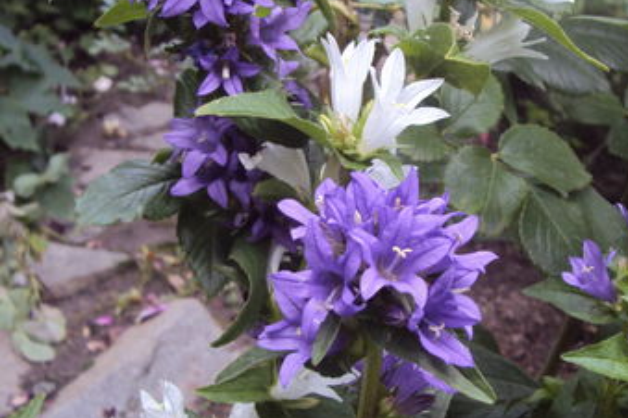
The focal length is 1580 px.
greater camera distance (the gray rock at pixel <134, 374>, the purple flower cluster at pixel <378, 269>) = gray rock
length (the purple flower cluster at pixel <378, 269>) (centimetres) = 8.0
